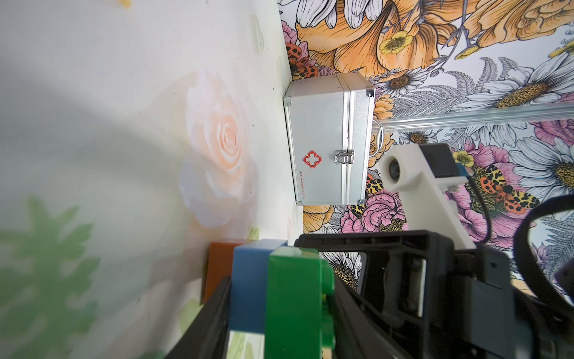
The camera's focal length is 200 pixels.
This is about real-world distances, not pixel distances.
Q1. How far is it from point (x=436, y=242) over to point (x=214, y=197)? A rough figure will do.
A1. 13 centimetres.

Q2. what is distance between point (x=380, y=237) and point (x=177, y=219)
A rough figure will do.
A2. 12 centimetres.

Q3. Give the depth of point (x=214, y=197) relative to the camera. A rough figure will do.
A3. 12 centimetres.

